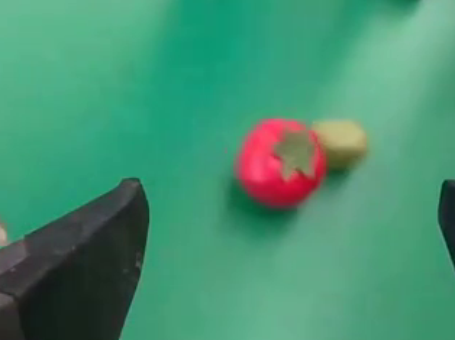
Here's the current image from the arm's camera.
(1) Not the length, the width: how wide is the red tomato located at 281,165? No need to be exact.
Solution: 6 cm
